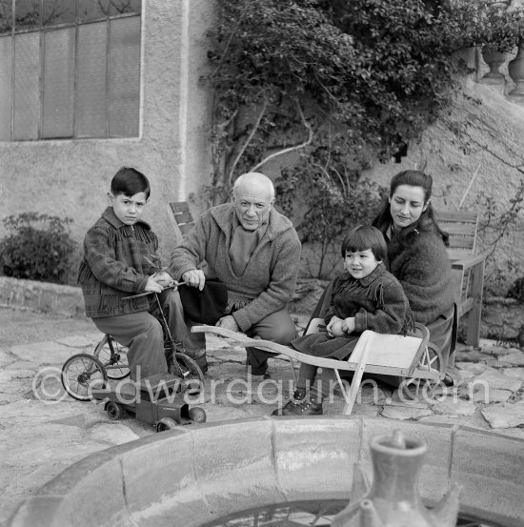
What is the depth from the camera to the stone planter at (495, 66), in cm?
653.1
